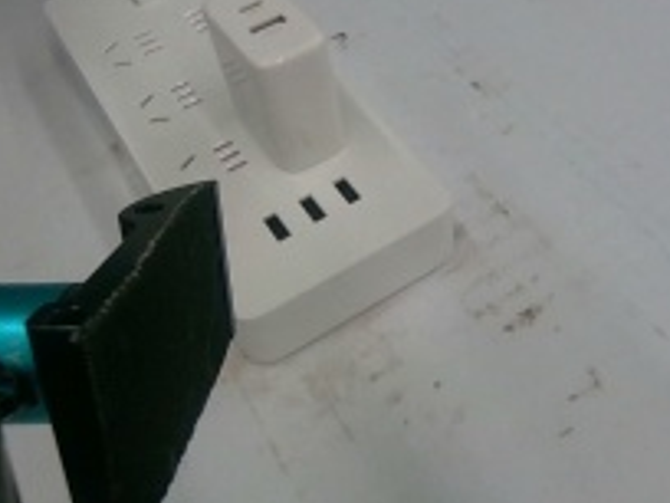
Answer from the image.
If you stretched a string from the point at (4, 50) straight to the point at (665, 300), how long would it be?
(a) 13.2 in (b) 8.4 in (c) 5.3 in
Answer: a
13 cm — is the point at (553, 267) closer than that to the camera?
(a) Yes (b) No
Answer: b
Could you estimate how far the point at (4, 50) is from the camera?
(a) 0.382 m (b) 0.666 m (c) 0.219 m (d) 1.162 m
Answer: a
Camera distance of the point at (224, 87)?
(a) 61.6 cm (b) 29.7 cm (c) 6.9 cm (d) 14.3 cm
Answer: b
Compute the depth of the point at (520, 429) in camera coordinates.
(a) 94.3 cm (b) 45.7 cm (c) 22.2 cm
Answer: c
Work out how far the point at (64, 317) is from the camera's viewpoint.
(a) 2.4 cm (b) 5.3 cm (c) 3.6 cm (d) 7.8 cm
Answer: d
